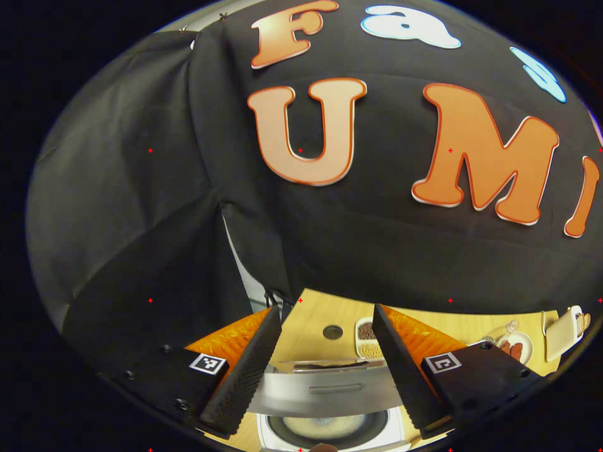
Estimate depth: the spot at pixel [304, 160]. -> Approx. 18.8 inches
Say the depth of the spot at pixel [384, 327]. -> Approx. 4.2 inches
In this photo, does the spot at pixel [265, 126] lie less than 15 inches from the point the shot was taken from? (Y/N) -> N
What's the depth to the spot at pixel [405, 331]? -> Approx. 3.6 inches
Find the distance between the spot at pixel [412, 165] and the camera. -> Approx. 13.1 inches
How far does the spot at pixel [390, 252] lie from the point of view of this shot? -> Approx. 18.2 inches
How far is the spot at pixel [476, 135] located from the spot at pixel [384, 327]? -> Approx. 15.3 inches
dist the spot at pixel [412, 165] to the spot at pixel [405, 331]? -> Approx. 14.0 inches
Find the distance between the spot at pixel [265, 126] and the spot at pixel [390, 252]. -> Approx. 19.8 inches
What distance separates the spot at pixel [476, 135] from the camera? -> Approx. 8.7 inches
